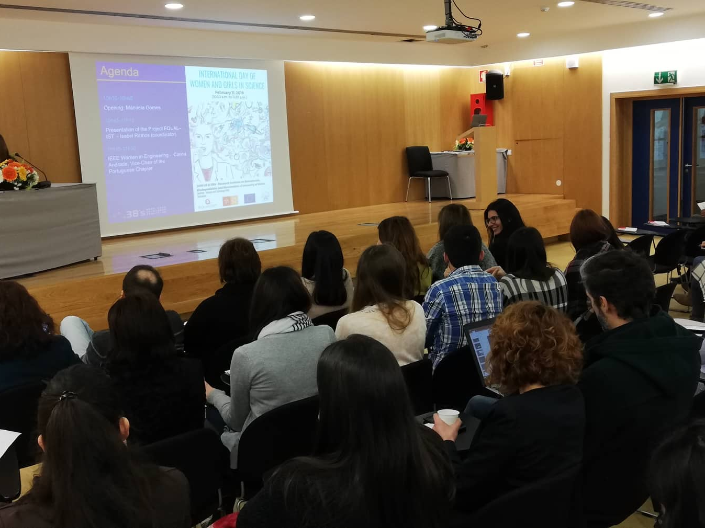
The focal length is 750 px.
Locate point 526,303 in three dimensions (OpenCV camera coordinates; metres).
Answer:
(0.56, 0.13, 2.40)

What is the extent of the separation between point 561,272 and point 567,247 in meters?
7.04

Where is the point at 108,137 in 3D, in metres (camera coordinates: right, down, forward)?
(-2.81, -1.46, 8.74)

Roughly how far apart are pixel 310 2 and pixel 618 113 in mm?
5548

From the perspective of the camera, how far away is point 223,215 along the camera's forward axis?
990 cm

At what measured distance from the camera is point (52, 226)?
258 inches

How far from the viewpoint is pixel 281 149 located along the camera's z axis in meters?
10.4

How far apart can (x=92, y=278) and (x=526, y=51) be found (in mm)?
8040

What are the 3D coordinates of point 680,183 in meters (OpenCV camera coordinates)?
(4.80, -1.18, 10.97)

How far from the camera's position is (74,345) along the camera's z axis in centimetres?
373

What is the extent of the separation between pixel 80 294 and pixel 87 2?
2883 millimetres

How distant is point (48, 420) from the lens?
5.46 feet

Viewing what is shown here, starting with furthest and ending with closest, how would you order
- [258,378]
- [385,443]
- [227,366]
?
[227,366] > [258,378] > [385,443]

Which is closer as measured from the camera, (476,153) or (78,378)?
(78,378)

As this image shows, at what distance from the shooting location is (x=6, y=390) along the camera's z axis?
3042 millimetres

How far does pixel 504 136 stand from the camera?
12.5m

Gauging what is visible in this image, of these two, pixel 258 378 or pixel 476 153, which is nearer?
pixel 258 378

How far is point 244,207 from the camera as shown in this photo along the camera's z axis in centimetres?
1013

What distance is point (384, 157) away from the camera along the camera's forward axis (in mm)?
11877

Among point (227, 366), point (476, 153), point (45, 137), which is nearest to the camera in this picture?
point (227, 366)

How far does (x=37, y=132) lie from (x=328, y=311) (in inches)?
229

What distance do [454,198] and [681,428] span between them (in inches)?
419
